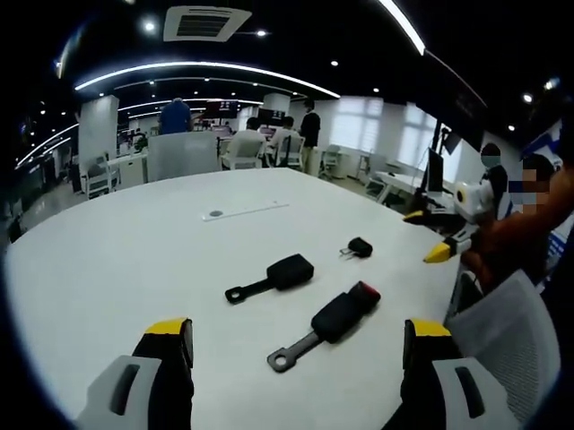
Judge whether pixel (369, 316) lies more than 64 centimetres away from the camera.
no

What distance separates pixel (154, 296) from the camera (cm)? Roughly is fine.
24 centimetres from the camera.

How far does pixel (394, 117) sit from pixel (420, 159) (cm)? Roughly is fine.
approx 111 centimetres

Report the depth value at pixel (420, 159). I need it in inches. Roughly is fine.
Approximately 122 inches.

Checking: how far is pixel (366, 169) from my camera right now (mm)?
That's 3961 millimetres.

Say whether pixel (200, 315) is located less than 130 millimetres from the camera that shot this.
no

